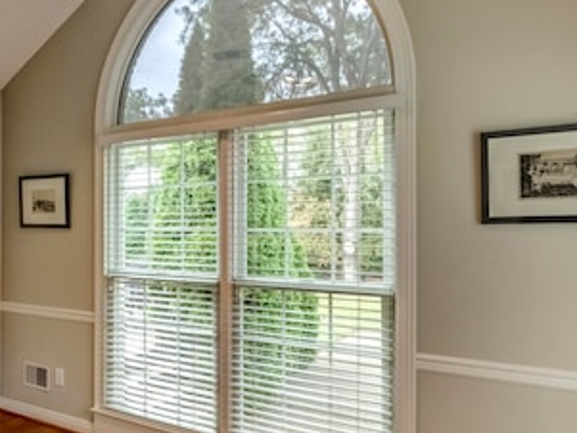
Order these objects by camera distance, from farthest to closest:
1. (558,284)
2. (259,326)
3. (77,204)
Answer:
(77,204) → (259,326) → (558,284)

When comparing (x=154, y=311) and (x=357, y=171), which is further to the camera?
(x=154, y=311)

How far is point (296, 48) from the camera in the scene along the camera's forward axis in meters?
2.74

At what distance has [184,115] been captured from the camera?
2.93 metres

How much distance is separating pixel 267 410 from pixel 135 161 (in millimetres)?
1649

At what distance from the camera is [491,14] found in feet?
7.66

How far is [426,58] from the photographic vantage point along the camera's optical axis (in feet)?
7.96

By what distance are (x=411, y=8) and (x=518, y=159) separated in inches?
32.3

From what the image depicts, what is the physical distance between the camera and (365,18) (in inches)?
103

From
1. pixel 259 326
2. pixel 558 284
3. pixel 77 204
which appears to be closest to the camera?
pixel 558 284

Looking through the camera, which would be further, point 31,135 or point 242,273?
point 31,135

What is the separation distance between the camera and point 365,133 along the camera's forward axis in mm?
2537

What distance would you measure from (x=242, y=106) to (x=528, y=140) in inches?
52.7

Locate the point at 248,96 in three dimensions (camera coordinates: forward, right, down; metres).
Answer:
(2.81, -0.24, -0.65)

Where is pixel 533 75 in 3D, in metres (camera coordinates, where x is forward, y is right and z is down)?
(2.27, 0.95, -0.56)

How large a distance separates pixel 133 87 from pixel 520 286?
7.80 feet

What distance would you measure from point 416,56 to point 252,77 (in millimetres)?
849

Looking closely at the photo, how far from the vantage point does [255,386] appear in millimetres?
2781

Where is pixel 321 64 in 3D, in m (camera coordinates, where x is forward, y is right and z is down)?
(2.68, 0.14, -0.77)

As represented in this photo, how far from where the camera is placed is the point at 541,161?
88.3 inches

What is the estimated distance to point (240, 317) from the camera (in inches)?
111

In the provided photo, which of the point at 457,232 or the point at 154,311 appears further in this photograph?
the point at 154,311

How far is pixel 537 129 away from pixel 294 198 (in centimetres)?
107
